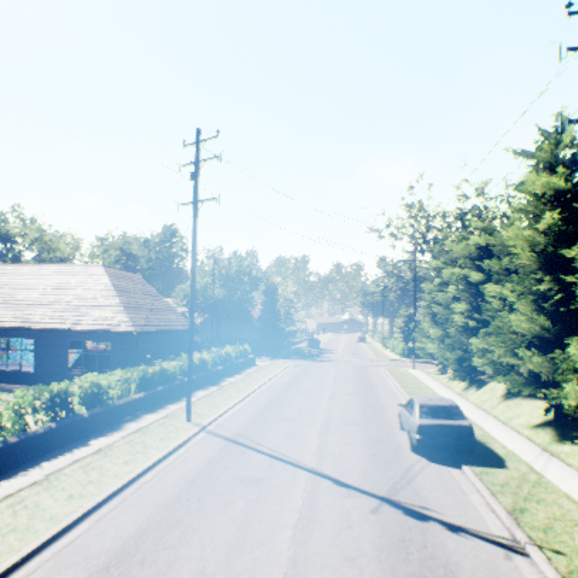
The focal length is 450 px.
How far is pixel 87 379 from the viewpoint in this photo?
1769 centimetres

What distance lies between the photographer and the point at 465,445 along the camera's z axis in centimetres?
1462

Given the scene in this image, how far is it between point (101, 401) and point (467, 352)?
23808 mm

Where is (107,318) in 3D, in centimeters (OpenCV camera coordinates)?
(-1075, 186, 2574)

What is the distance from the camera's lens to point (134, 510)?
9.62 metres

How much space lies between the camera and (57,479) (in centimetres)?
1085

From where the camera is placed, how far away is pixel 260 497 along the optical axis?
1076 centimetres

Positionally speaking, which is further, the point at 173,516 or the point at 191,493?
the point at 191,493

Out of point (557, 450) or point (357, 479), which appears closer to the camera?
point (357, 479)

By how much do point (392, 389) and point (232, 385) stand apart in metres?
10.5

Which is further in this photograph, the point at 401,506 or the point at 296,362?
the point at 296,362

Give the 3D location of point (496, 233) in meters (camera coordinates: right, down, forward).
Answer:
(10.56, -2.74, 24.67)

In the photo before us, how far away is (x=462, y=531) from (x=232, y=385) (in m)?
20.0

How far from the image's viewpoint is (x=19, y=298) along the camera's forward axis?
28028mm

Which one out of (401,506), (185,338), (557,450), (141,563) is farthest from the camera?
(185,338)

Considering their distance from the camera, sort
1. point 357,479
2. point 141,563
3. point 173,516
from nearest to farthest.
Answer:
point 141,563 → point 173,516 → point 357,479

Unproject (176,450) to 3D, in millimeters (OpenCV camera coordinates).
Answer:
(-3661, 5276, 14226)

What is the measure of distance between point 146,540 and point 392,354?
5902 cm

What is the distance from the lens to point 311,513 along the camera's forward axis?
33.0 ft

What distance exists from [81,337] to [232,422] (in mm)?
12077

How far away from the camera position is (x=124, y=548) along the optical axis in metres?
7.97

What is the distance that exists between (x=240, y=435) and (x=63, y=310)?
1630cm

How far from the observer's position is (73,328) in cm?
2514
